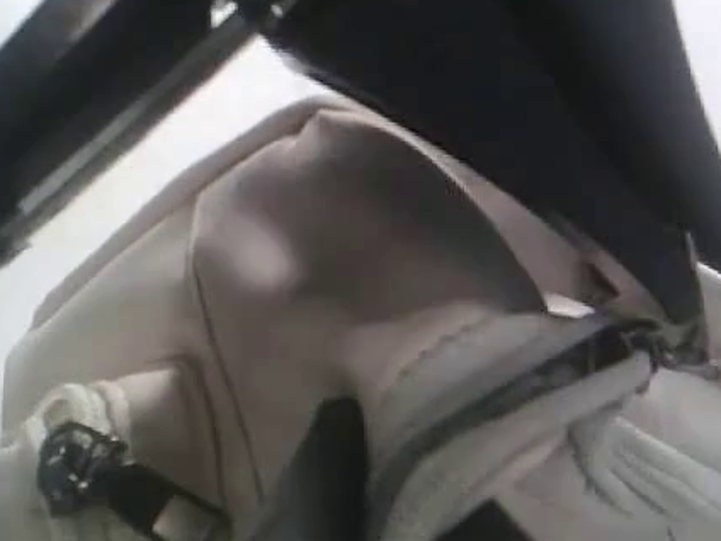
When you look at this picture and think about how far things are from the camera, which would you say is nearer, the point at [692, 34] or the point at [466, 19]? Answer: The point at [466, 19]
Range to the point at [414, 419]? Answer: Approximately 10.7 centimeters
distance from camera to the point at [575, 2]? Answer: Approximately 9.8 centimeters
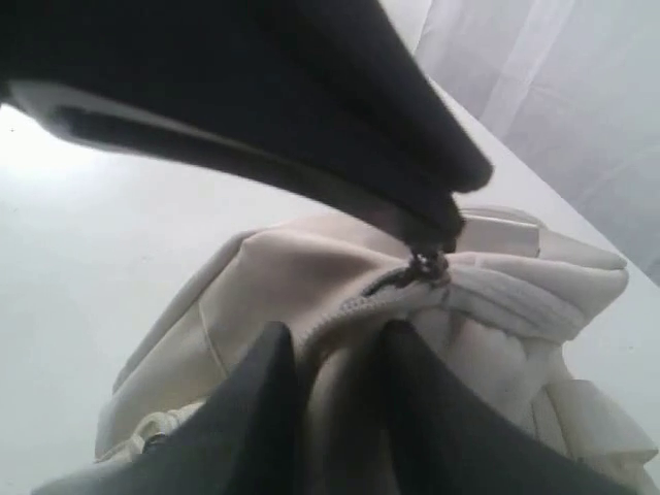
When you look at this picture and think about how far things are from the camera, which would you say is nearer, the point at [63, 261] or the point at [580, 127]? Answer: The point at [63, 261]
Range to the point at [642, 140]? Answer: Approximately 65.1 centimeters
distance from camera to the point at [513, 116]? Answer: Approximately 81.6 centimeters
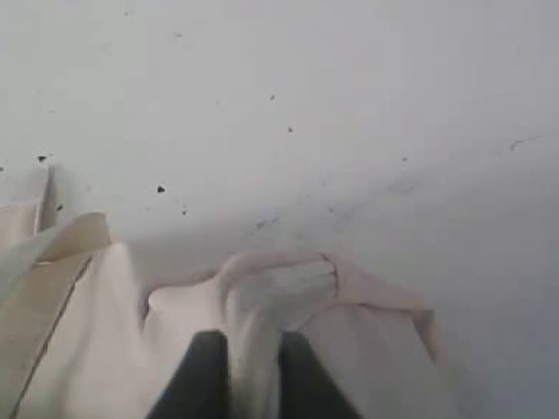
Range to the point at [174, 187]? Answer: Approximately 39.1 centimeters
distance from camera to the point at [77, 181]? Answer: Approximately 41.0 centimeters
